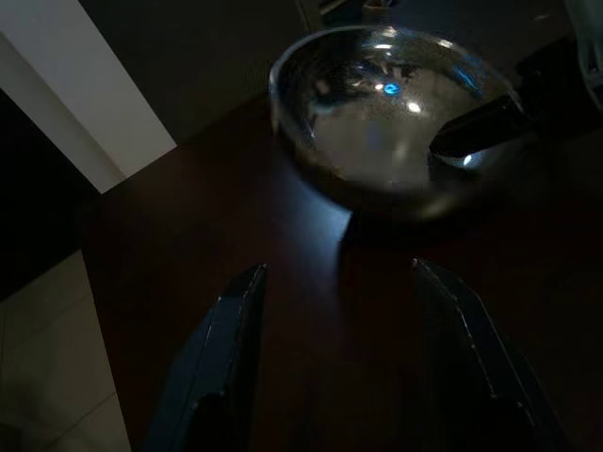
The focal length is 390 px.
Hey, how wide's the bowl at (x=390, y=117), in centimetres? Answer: 14.7 centimetres.
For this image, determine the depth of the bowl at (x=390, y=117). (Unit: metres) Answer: 0.290 metres.
